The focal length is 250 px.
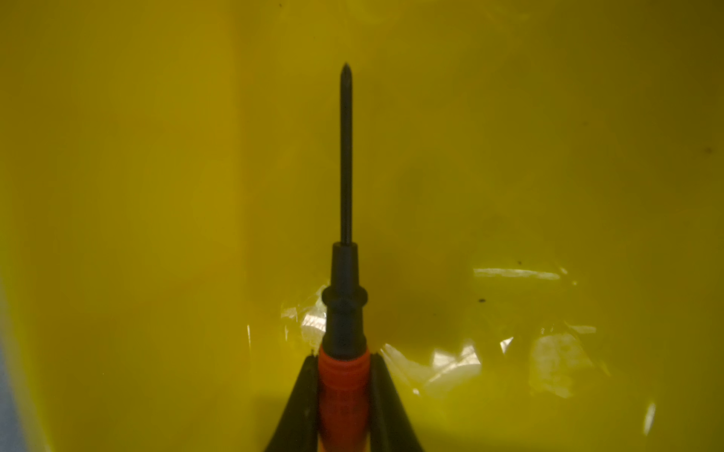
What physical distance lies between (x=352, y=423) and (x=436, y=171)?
3.09 inches

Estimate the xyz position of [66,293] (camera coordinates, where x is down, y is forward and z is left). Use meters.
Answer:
(0.015, 0.059, 0.065)

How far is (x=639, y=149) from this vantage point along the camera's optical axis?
0.078 meters

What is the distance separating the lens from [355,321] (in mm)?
79

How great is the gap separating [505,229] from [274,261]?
9.3 cm

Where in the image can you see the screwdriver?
(343,391)

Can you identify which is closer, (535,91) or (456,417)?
(535,91)

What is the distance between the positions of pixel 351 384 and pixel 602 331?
89mm

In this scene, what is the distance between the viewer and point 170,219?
7.8cm

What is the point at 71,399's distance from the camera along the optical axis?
2.41 inches

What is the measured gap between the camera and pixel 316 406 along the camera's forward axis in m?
0.069

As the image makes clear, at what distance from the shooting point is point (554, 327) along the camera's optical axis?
0.302 ft

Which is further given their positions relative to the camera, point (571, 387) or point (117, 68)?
point (571, 387)

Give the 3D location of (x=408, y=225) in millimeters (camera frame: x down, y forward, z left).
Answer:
(0, 99, -25)

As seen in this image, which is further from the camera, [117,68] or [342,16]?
[342,16]

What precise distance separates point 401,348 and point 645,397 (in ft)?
0.266

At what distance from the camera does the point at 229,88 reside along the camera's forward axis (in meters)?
0.095

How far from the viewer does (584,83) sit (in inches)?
3.14
